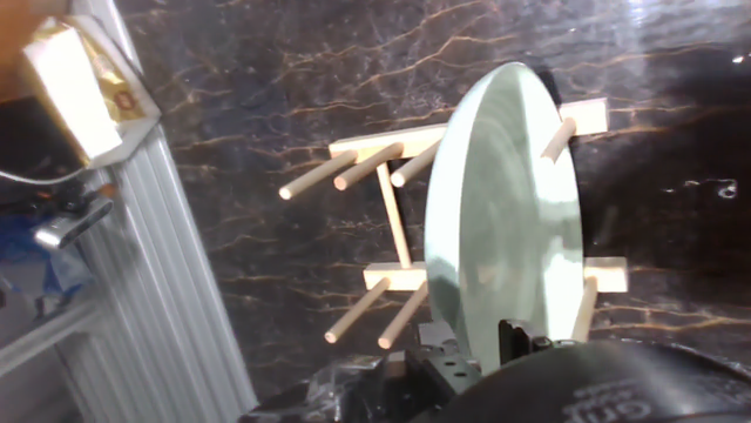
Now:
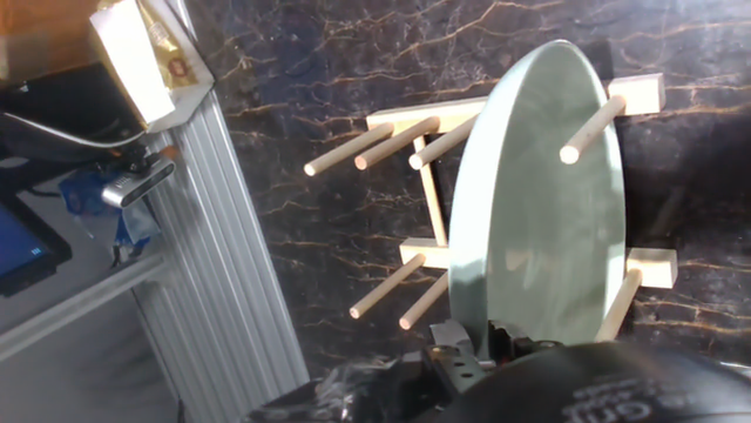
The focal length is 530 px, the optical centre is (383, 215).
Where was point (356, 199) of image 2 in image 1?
[315, 228]
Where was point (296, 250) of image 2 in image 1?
[249, 286]
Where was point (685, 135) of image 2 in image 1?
[628, 152]
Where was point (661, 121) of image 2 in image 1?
[606, 140]
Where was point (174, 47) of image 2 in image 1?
[119, 80]
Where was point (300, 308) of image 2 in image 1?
[253, 346]
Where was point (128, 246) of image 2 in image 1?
[53, 296]
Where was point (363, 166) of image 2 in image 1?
[342, 186]
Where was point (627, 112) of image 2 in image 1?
[577, 132]
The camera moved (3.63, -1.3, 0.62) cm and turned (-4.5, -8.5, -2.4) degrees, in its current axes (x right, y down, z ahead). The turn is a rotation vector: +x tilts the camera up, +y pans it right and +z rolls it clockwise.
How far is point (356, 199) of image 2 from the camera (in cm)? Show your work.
Same point in image 1: (315, 228)
Lens distortion: small
Corrected for the turn = (315, 228) rotated by (4.5, 8.5, 2.4) degrees = (394, 185)
Shift in x = 394 - 356 = 38 px
Pixels from centre = 394 - 383 = 11 px
Depth = (focal length × move right - pixels from centre × move ahead) / shift = (530 × 3.63 - 11 × 0.62) / 38 = (1923.9 - 6.82) / 38 = 1917.08 / 38 = 50.4 cm
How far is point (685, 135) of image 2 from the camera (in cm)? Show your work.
Same point in image 1: (628, 152)
Lens distortion: small
Corrected for the turn = (628, 152) rotated by (4.5, 8.5, 2.4) degrees = (739, 115)
Shift in x = 739 - 685 = 54 px
Pixels from centre = 739 - 383 = 356 px
Depth = (focal length × move right - pixels from centre × move ahead) / shift = (530 × 3.63 - 356 × 0.62) / 54 = (1923.9 - 220.72) / 54 = 1703.18 / 54 = 31.5 cm
